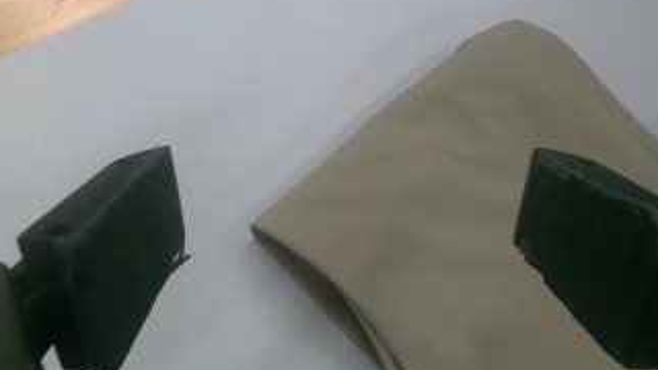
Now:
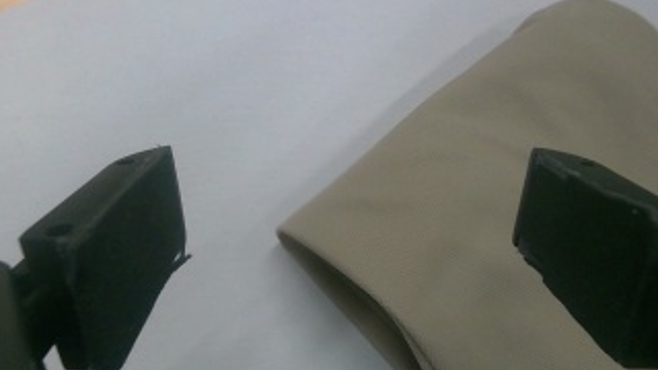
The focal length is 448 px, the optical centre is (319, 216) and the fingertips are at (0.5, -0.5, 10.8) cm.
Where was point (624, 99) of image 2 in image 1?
[545, 108]
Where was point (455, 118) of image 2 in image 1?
[402, 126]
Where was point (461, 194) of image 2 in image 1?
[407, 191]
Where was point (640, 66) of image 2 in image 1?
[558, 80]
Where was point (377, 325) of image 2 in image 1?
[346, 314]
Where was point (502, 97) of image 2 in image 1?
[441, 109]
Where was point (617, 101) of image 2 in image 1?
[540, 110]
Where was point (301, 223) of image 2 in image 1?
[272, 219]
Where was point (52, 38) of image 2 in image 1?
[61, 72]
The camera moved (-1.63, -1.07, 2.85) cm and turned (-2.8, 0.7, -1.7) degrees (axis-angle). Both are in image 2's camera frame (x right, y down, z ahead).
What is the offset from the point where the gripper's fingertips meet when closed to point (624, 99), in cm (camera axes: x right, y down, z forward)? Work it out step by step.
Match in image 1: (545, 108)
Lens distortion: small
Corrected for the turn = (545, 108) rotated by (2.8, -0.7, 1.7) degrees = (544, 92)
Disparity in x = 544 - 624 = -80 px
Pixels from centre = 544 - 319 = 225 px
Depth = (focal length * move right - pixels from centre * move ahead) / disparity = (448 * (-1.63) - 225 * 2.85) / (-80) = (-730.24 - 641.25) / (-80) = -1371.49 / (-80) = 17.1 cm
Right of the camera: about 11.8 cm
Down from the camera: about -4.5 cm
From the fingertips = (right, down, depth) - fingertips = (11.8, -4.5, 17.1) - (0.5, -0.5, 10.8) = (11.3, -4.0, 6.3) cm
Between the fingers? no
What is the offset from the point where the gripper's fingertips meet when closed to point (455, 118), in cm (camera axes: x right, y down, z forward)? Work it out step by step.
Match in image 1: (402, 126)
Lens distortion: small
Corrected for the turn = (402, 126) rotated by (2.8, -0.7, 1.7) degrees = (400, 106)
Disparity in x = 400 - 455 = -55 px
Pixels from centre = 400 - 319 = 81 px
Depth = (focal length * move right - pixels from centre * move ahead) / disparity = (448 * (-1.63) - 81 * 2.85) / (-55) = (-730.24 - 230.85) / (-55) = -961.09 / (-55) = 17.5 cm
Right of the camera = (x - centre x) * depth / focal length = (455 - 319) * 17.5 / 448 = 5.3 cm
Down from the camera = (y - centre y) * depth / focal length = (118 - 216) * 17.5 / 448 = -3.8 cm
From the fingertips = (right, down, depth) - fingertips = (5.3, -3.8, 17.5) - (0.5, -0.5, 10.8) = (4.8, -3.3, 6.7) cm
Between the fingers? no
